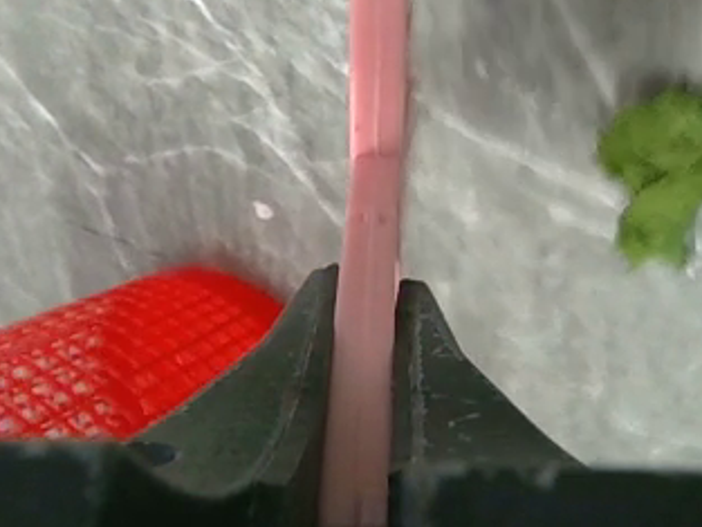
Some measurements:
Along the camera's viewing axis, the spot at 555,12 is 10.4 inches out.
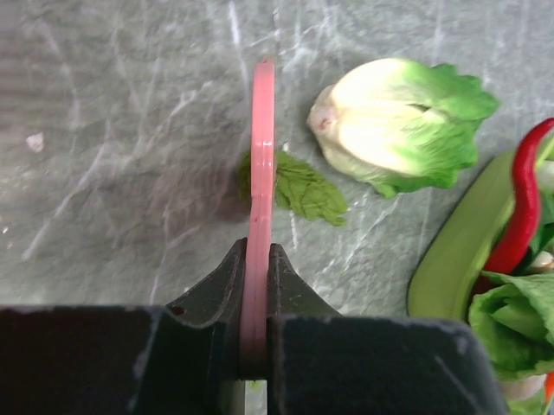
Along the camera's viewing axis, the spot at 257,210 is 5.7 inches out.
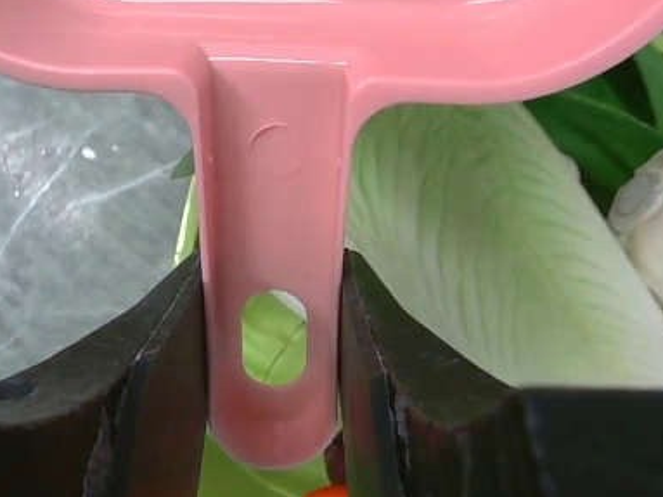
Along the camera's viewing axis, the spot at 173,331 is 3.9 inches out.
